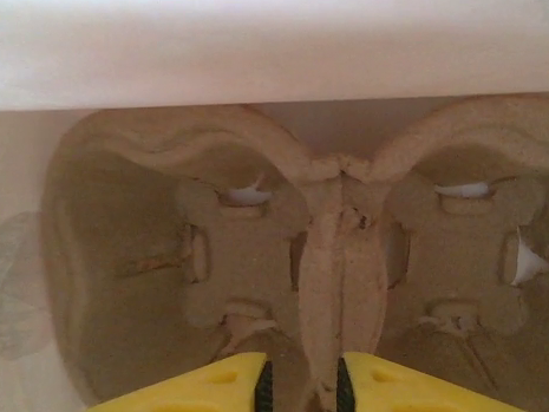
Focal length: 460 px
- Can you estimate how far the spot at 185,378 is from the spot at 475,401? Measure in metres.
- 0.046m.
- From the camera, how far is the spot at 185,378? Measure in metres.
- 0.079m.
- At what distance from the camera does the spot at 221,381 appear? Measure in metres.
- 0.079m.
- How far is the spot at 379,384 to the spot at 221,381? Measure in metres.
- 0.026m.
- Estimate depth: the spot at 475,401. Measure in metres.
- 0.068m.
- Depth reading at the spot at 379,384? Measure in metres.
- 0.075m.
